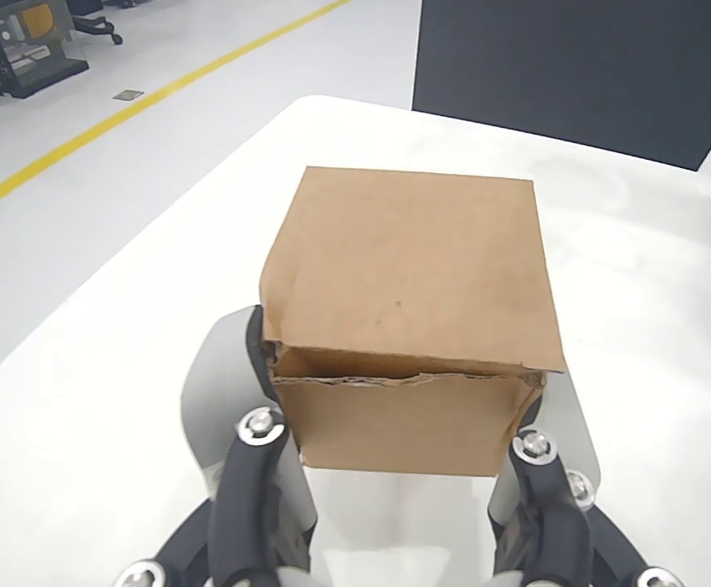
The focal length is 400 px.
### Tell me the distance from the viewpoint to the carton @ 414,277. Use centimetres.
The carton @ 414,277 has a depth from the camera of 11.0cm.

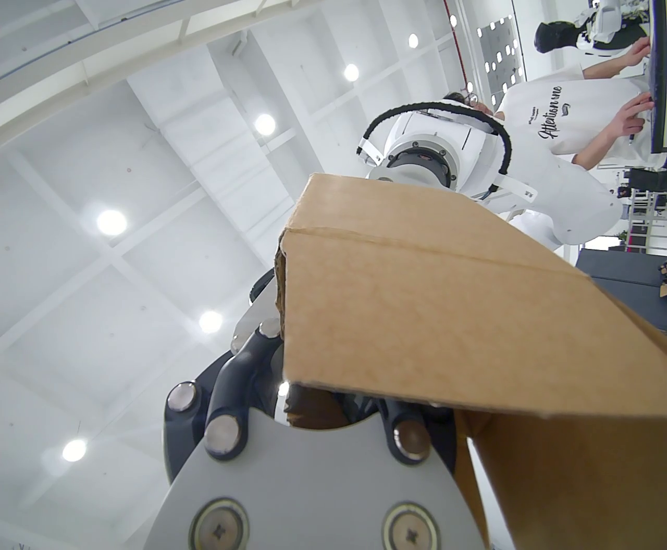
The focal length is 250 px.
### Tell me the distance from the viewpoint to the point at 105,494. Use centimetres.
The point at 105,494 has a depth from the camera of 611.6cm.

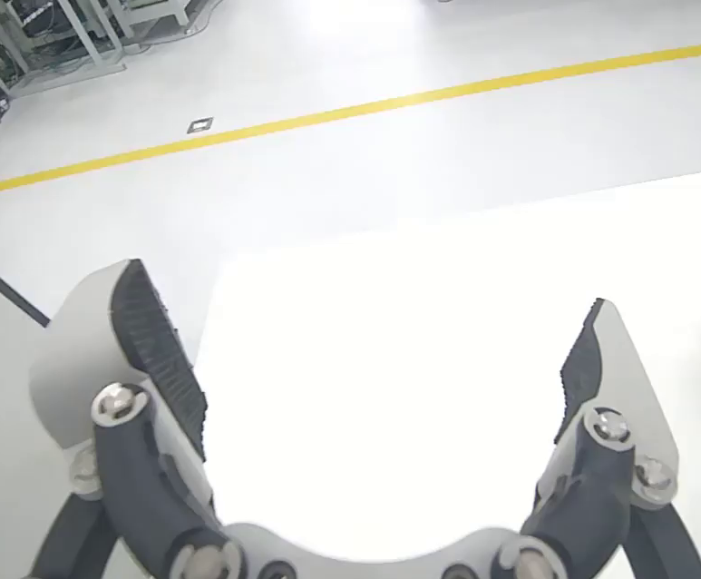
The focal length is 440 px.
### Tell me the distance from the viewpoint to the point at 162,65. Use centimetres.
The point at 162,65 has a depth from the camera of 283.9cm.

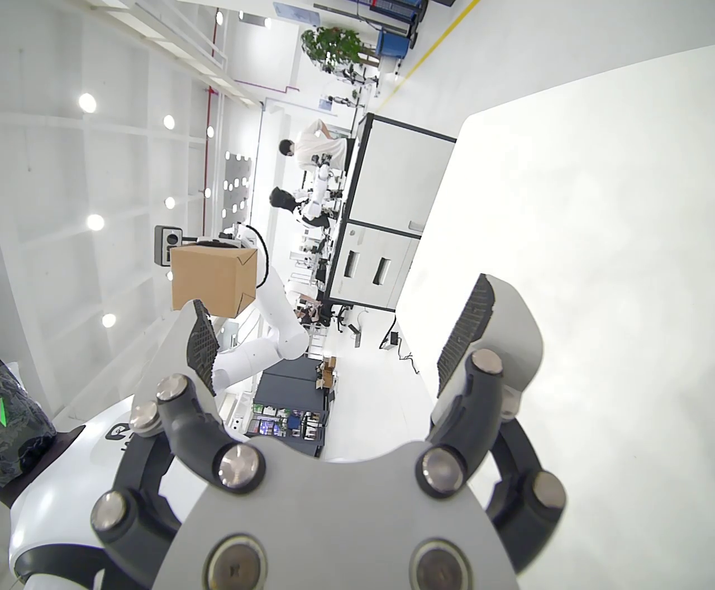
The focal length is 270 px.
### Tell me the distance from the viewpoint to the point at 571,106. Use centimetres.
The point at 571,106 has a depth from the camera of 35.0cm.

